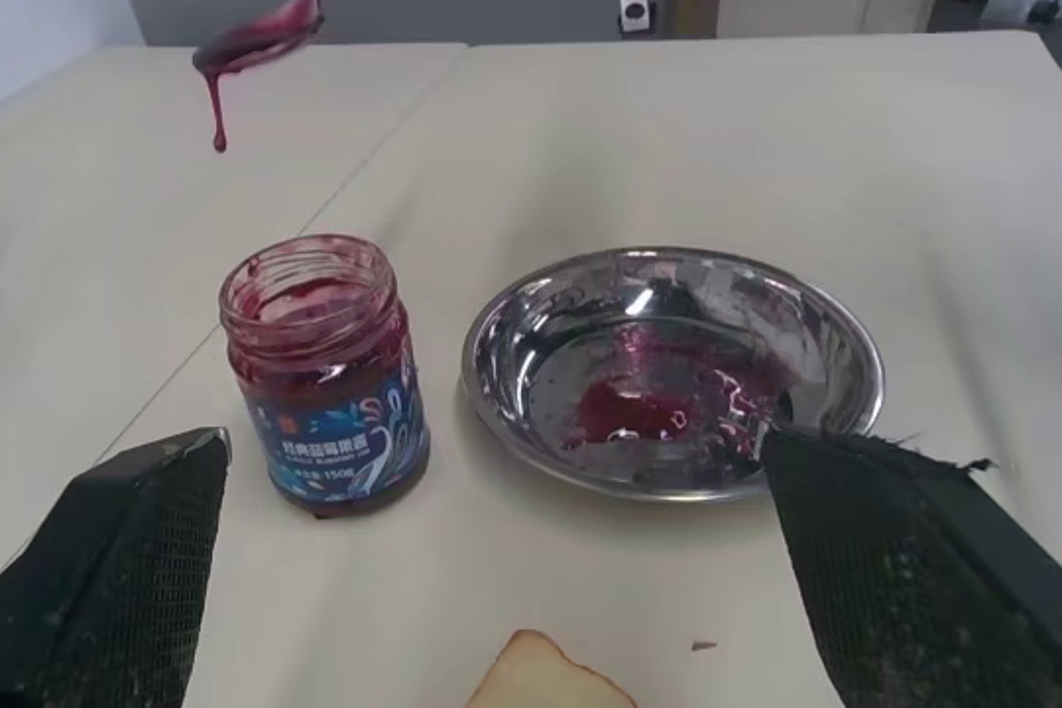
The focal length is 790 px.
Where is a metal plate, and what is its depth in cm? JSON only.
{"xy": [636, 370], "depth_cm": 29.5}
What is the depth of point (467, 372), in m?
0.275
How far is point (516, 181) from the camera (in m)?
0.436
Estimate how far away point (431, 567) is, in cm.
24.2
